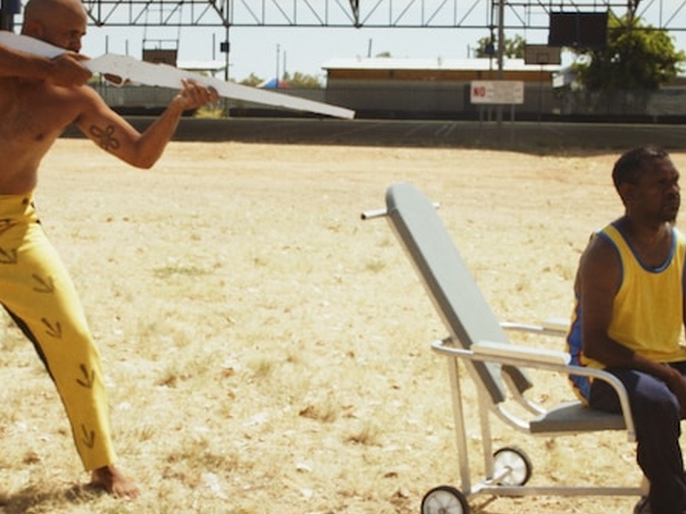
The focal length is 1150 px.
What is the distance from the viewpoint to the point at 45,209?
14.0 metres

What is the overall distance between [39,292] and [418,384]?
2916mm

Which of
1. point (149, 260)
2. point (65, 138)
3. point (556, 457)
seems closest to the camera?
point (556, 457)

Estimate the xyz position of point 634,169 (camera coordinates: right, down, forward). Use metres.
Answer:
(1.07, -0.32, 4.29)

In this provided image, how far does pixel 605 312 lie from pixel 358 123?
4315cm

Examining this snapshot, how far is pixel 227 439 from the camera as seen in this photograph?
5.64m

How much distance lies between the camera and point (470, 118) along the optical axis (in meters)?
54.4

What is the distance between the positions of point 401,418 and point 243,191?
12191 mm

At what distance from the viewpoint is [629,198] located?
4300 mm

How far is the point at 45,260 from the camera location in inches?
179

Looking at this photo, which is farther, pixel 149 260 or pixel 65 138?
pixel 65 138

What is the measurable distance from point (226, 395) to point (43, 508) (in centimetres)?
192

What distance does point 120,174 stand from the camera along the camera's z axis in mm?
20608

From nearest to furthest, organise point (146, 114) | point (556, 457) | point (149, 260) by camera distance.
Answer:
point (556, 457)
point (149, 260)
point (146, 114)

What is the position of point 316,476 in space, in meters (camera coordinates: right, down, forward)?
(-0.12, 0.98, 5.19)

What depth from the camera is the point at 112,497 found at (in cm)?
464

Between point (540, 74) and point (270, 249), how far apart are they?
157ft

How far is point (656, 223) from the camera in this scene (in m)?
4.29

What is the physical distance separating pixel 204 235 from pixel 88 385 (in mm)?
7732

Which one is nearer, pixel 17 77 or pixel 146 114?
pixel 17 77

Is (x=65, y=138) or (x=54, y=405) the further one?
(x=65, y=138)

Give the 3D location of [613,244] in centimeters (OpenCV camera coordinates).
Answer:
(99, -5, 426)

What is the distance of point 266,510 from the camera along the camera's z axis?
15.5 feet
